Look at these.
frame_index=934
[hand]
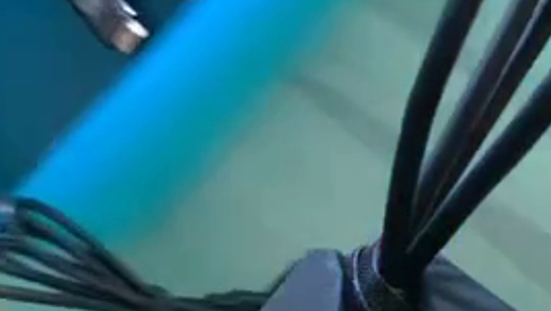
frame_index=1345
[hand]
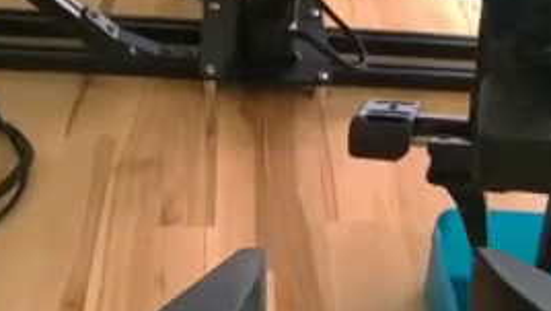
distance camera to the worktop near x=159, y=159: 0.581 metres
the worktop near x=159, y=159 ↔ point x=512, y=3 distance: 0.355 metres
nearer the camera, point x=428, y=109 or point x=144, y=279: point x=144, y=279
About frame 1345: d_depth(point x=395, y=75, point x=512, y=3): 0.370 metres
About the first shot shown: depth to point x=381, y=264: 0.098 metres
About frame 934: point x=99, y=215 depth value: 0.236 metres
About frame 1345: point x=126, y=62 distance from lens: 0.648 metres
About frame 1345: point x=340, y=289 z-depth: 0.500 metres
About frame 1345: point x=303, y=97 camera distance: 0.656 metres
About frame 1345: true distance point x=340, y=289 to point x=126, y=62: 0.307 metres
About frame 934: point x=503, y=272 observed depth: 0.228 metres
